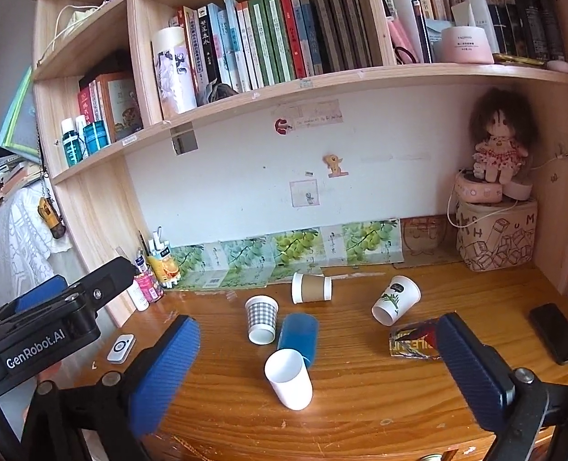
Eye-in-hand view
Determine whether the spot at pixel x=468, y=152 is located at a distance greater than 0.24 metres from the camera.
yep

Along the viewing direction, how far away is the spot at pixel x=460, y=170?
59.3 centimetres

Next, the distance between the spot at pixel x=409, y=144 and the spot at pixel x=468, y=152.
16.0 centimetres

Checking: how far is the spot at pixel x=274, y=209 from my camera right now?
76.4 centimetres

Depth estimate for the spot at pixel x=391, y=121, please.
60.0 centimetres

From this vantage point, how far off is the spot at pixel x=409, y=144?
61.3 centimetres

